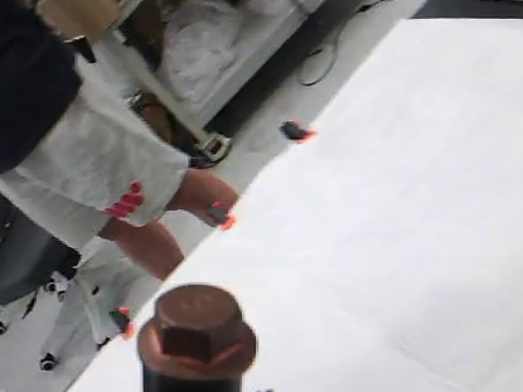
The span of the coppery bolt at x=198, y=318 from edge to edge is 1.4 cm.
